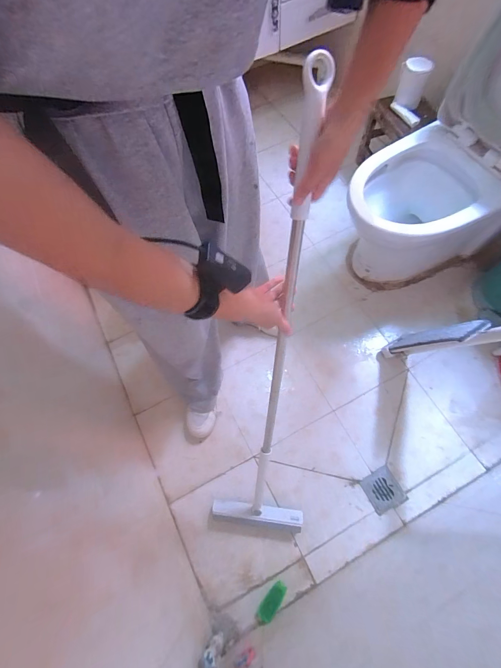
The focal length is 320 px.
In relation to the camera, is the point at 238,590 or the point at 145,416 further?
the point at 145,416

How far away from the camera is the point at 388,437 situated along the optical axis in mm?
1001

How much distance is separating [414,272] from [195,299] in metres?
1.061

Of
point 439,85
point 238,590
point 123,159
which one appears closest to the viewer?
point 123,159

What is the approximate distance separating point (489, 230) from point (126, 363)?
1.317 metres

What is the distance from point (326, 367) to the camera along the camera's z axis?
1.092m

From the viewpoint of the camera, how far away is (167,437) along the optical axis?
1.032 m

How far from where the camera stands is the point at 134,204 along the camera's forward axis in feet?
1.328

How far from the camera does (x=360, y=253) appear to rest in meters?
1.168

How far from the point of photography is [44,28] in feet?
0.495

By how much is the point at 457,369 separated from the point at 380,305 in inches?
13.14

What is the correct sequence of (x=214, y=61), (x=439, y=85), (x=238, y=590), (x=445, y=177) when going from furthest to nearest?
1. (x=439, y=85)
2. (x=445, y=177)
3. (x=238, y=590)
4. (x=214, y=61)

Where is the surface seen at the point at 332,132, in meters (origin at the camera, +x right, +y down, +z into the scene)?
(0.101, -0.247, 0.389)

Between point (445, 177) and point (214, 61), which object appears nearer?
point (214, 61)

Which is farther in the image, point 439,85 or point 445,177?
point 439,85

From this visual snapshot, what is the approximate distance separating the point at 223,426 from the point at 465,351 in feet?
2.754

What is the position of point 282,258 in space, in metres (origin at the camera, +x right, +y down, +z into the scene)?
(0.137, -0.317, 1.335)

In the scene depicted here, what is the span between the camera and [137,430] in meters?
1.036

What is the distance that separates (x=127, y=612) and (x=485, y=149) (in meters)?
1.357

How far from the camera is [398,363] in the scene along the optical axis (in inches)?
42.54

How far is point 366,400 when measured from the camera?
1045mm

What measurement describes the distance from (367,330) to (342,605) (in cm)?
79.2

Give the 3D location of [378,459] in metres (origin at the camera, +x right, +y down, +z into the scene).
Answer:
(0.398, 0.389, 0.981)
